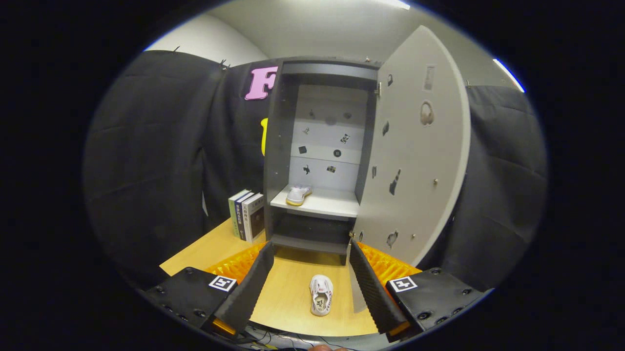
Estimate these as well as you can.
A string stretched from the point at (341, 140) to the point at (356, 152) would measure 4.2 inches.
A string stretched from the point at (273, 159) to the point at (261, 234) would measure 20.7 inches.
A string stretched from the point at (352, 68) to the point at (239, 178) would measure 38.0 inches.
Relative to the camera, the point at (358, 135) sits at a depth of 29.6 inches.
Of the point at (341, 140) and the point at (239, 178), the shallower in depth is the point at (341, 140).
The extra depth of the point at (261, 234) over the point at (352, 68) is 16.1 inches.
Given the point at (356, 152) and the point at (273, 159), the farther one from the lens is the point at (356, 152).
